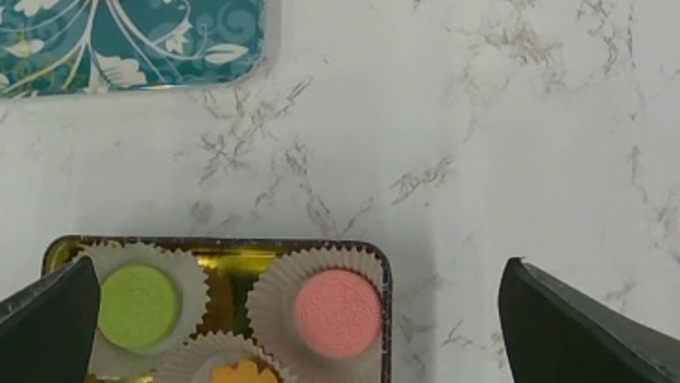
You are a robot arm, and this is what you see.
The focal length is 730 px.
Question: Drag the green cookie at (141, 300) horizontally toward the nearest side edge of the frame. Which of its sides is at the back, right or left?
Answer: right

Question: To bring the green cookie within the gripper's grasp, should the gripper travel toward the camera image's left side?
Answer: yes

